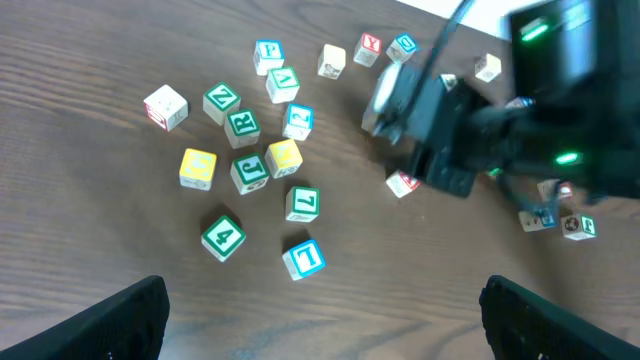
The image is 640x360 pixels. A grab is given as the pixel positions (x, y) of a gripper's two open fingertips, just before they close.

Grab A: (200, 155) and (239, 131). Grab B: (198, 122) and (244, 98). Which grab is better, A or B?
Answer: B

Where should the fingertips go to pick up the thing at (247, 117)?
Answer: [[208, 136], [255, 109]]

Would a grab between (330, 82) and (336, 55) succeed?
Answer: Yes

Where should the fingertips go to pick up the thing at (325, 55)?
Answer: [[310, 62], [344, 70]]

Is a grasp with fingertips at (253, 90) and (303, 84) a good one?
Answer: Yes

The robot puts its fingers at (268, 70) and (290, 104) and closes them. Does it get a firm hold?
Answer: No

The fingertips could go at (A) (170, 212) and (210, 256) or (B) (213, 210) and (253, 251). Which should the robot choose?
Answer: B

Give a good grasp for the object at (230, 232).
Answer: [[203, 223], [242, 259]]

